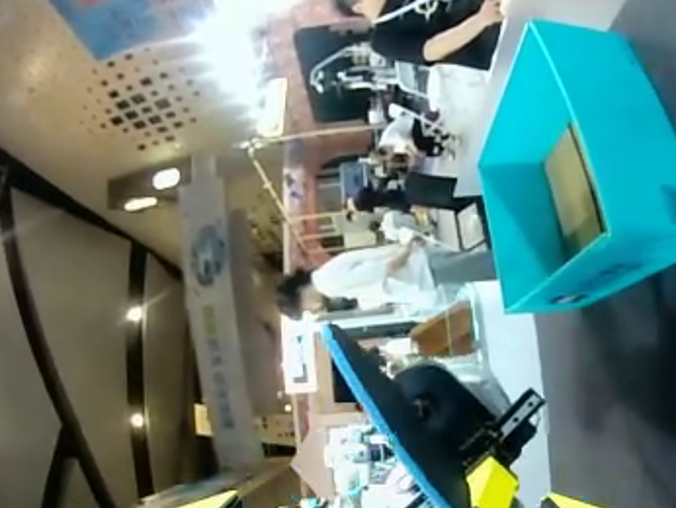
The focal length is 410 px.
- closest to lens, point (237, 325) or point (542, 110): point (542, 110)
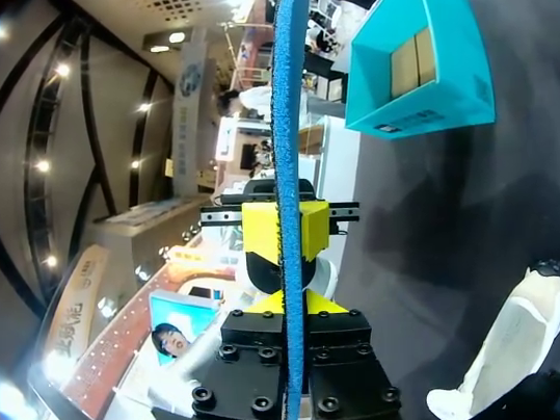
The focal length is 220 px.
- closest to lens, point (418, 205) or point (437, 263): point (437, 263)
